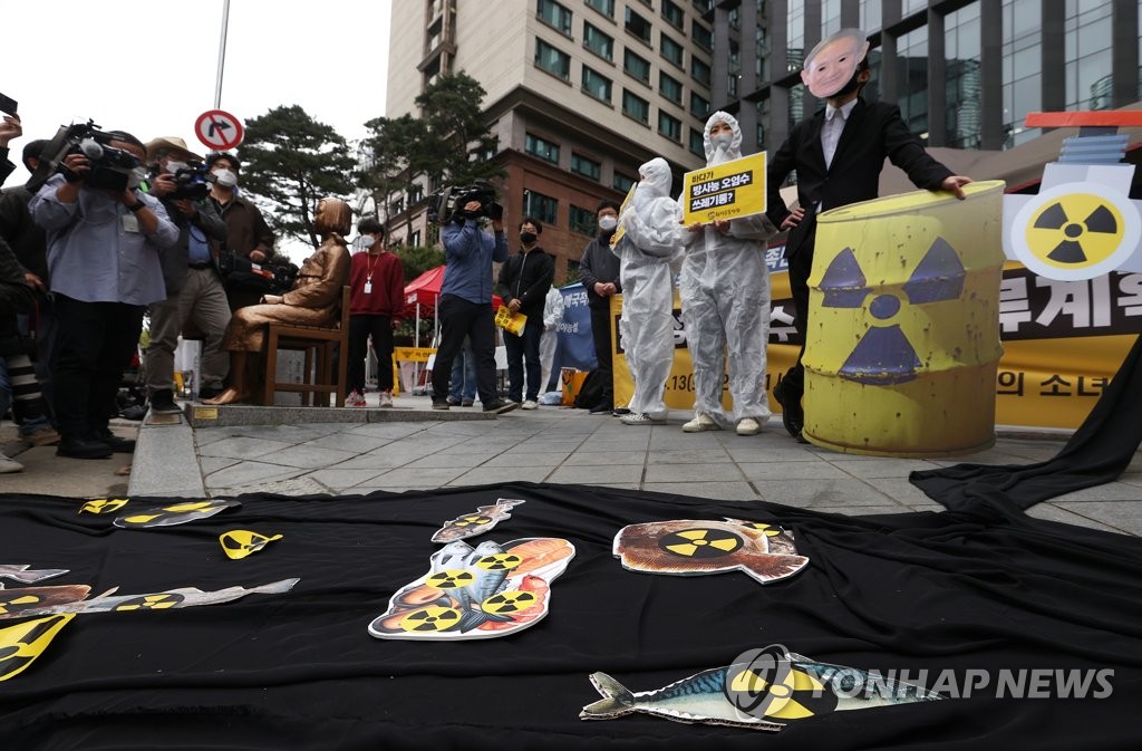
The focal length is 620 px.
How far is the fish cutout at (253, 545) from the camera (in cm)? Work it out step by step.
Opposite edges: (226, 557), (281, 534)
Real size ≈ 16.9 cm
Apparent size = √((281 − 226)² + (557 − 534)²) = 60 px
Depth = focal length × real size / apparent size = 620 × 16.9 / 60 = 174.6 cm
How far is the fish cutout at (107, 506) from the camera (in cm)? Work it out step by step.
Opposite edges: (81, 506), (126, 504)
Real size ≈ 16.2 cm
Apparent size = √((126 − 81)² + (506 − 504)²) = 45 px
Depth = focal length × real size / apparent size = 620 × 16.2 / 45 = 223.2 cm
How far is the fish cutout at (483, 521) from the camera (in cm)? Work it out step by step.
Opposite edges: (432, 542), (524, 501)
Real size ≈ 31.1 cm
Apparent size = √((524 − 432)² + (542 − 501)²) = 101 px
Depth = focal length × real size / apparent size = 620 × 31.1 / 101 = 190.9 cm
